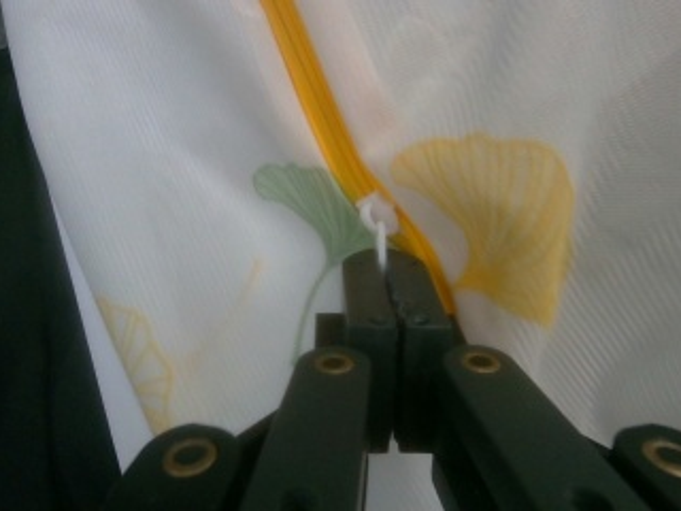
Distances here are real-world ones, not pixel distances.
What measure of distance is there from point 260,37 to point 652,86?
0.297ft

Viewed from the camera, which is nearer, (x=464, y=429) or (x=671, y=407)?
(x=464, y=429)

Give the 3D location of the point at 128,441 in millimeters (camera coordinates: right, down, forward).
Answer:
(-56, 50, 121)

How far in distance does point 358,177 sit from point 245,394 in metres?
0.060

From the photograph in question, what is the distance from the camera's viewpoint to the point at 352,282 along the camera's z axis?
0.294 ft

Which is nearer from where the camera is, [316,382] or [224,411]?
[316,382]

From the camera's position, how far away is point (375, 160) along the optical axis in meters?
0.114

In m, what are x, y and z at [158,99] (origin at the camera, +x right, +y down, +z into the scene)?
(-0.052, -0.044, 0.130)

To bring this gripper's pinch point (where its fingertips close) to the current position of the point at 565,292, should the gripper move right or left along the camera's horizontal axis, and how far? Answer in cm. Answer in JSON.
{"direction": "right", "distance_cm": 4.3}

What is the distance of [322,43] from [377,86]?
0.057 ft

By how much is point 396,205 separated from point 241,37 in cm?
5.8

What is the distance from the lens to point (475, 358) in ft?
0.234

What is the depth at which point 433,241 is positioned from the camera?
0.113 meters

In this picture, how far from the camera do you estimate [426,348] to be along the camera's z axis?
0.249 ft

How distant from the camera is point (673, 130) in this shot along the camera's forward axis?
0.100 meters

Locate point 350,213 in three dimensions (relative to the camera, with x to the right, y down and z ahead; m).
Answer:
(0.002, -0.010, 0.114)

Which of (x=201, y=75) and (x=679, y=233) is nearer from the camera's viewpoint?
(x=679, y=233)

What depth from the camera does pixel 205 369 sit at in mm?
116

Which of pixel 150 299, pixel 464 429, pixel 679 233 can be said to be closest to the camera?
pixel 464 429

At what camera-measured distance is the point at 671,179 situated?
0.100 m

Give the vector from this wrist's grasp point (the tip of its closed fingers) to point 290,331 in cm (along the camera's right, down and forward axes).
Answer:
(-2.0, 1.0, 0.1)

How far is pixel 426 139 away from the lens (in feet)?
0.361

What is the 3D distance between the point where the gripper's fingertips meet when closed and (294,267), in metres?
0.020

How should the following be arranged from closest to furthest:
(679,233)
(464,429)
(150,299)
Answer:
(464,429) → (679,233) → (150,299)

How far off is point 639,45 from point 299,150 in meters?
0.080

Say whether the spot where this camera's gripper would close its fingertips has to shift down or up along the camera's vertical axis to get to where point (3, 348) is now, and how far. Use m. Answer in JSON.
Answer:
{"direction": "down", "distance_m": 0.036}

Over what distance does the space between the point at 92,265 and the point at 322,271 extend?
2.60 inches
